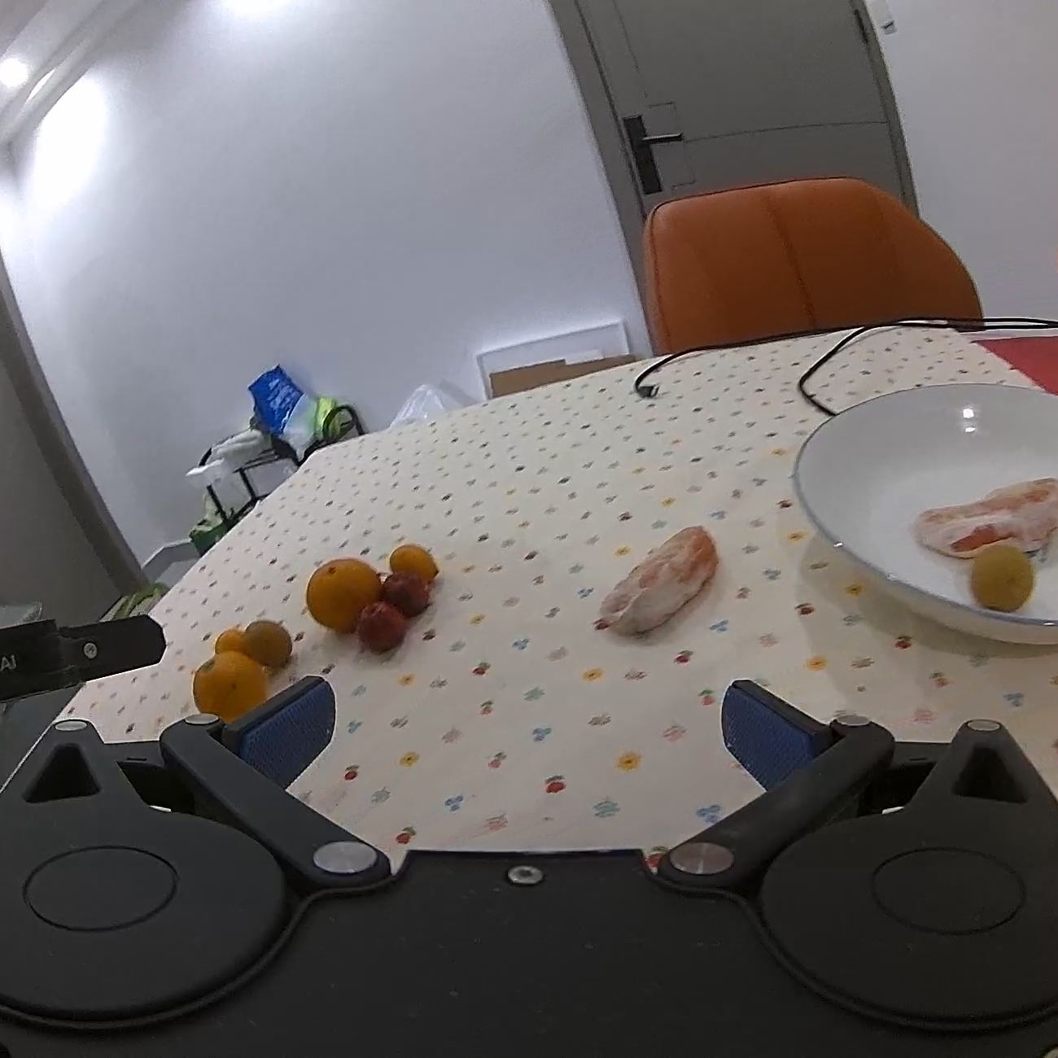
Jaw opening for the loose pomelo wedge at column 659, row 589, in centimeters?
2.7 cm
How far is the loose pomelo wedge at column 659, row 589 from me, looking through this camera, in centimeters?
24.6 cm
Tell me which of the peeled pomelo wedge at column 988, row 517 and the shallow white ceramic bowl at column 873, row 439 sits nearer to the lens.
The peeled pomelo wedge
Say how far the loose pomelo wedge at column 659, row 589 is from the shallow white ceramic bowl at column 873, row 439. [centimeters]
14.8 cm
